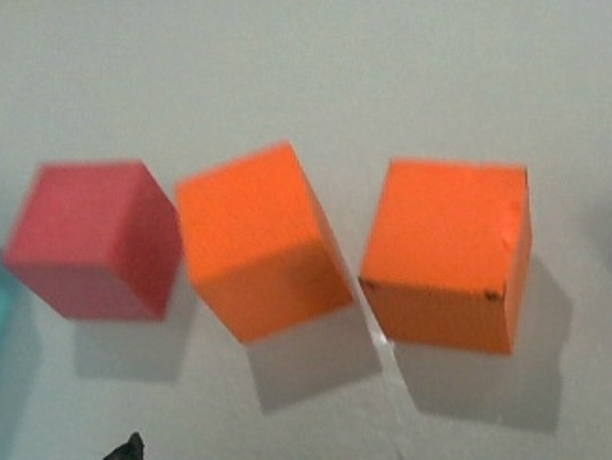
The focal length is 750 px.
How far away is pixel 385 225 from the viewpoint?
12.31 inches

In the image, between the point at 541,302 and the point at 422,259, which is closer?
the point at 422,259

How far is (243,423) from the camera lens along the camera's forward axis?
13.84 inches

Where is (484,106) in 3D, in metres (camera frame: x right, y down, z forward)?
(0.099, -0.068, 0.413)

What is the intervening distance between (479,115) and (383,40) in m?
0.092

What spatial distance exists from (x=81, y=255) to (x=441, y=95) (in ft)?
0.702

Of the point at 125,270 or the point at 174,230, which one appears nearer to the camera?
the point at 125,270

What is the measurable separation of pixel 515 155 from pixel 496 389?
13.0 cm

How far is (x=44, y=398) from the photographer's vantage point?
393mm

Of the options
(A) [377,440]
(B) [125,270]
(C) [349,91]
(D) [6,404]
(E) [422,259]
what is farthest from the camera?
(C) [349,91]

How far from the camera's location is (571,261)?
34.8 cm

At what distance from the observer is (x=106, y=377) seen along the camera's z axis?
0.388 m

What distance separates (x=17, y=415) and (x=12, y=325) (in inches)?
2.23

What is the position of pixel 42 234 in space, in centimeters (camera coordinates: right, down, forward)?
(-12.5, 0.3, 36.9)

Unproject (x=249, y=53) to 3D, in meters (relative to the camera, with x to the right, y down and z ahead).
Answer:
(-0.035, -0.113, 0.497)

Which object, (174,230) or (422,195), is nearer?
(422,195)

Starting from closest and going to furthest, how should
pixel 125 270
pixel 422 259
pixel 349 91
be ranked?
pixel 422 259 < pixel 125 270 < pixel 349 91

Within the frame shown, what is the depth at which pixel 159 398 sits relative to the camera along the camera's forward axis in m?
0.372

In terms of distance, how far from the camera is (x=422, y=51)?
453mm

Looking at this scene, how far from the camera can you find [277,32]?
500 millimetres

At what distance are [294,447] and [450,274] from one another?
0.369 feet

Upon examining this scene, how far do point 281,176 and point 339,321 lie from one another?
0.256 feet

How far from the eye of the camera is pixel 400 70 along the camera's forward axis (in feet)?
1.473
